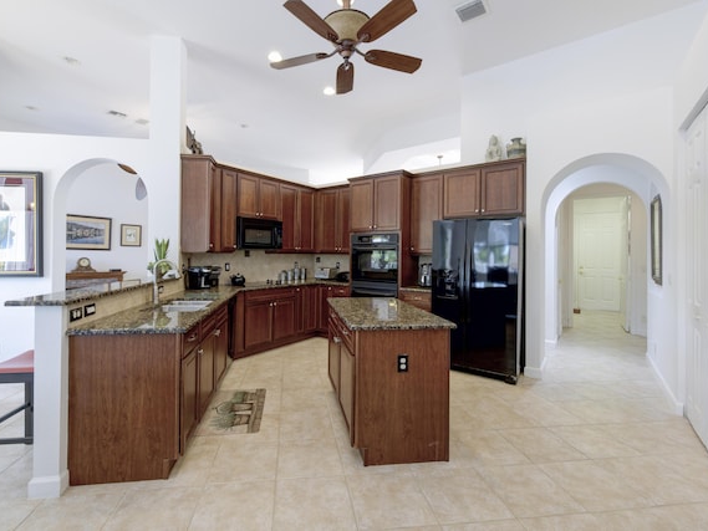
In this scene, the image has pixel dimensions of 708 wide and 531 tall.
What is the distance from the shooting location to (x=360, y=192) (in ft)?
16.8

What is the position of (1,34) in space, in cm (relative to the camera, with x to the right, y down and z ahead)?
(-363, -239, 370)

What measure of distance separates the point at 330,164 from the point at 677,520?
7.90 meters

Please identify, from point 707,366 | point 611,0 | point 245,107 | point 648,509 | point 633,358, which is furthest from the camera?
point 245,107

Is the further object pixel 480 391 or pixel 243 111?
pixel 243 111

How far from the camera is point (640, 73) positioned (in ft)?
11.2

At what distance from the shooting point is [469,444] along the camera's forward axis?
7.86 ft

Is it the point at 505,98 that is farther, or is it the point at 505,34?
the point at 505,98

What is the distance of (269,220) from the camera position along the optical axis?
510 centimetres

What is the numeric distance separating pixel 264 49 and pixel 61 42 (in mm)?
2149

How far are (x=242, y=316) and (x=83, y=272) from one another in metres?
3.93

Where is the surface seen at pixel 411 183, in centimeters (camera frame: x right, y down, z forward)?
(81, -115, 483)

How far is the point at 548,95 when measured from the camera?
3.92m

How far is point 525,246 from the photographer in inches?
149

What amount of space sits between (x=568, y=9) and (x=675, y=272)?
257 centimetres

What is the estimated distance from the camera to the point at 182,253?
4.14 meters

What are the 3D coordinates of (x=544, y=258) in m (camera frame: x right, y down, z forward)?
(2.15, -0.08, 3.84)

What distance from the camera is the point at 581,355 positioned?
4613 millimetres

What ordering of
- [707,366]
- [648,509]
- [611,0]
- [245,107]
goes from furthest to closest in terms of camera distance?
[245,107] > [611,0] > [707,366] > [648,509]

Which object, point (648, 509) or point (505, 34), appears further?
point (505, 34)

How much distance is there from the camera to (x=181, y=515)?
1.76 metres

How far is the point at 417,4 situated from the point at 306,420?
3.73 metres

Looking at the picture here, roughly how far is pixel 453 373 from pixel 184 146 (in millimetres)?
4035
